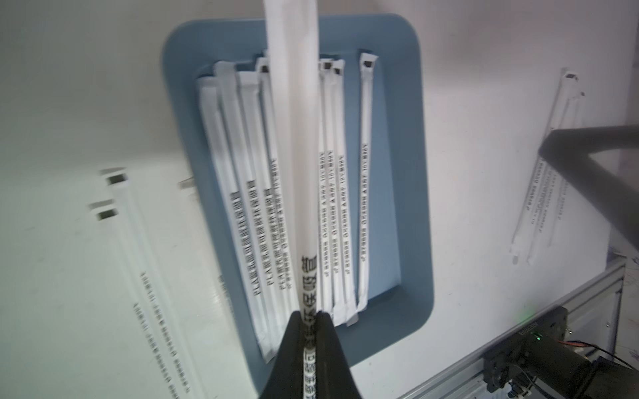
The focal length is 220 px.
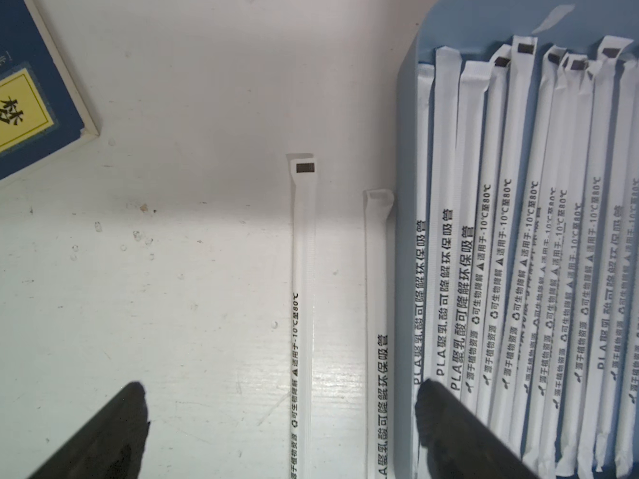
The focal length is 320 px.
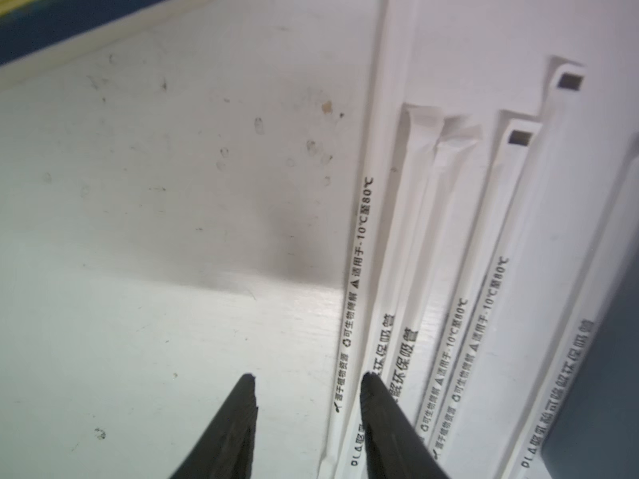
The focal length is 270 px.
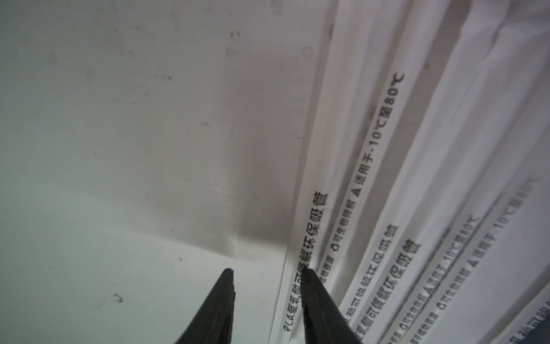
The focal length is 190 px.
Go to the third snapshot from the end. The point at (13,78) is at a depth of 14.6 centimetres.
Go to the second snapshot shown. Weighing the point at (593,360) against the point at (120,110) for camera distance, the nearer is the point at (120,110).
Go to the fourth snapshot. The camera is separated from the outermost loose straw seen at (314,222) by 9.5 centimetres.
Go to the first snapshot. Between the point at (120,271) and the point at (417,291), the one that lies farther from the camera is the point at (417,291).
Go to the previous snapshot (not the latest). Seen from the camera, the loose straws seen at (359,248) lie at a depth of 12.0 centimetres.
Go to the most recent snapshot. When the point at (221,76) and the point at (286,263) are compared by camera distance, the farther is the point at (286,263).
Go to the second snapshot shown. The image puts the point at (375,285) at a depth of 19.5 centimetres.
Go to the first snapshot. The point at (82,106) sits 14.7 centimetres from the camera.
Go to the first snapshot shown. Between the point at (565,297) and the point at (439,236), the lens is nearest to the point at (439,236).
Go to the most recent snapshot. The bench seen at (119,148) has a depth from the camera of 8.6 centimetres.
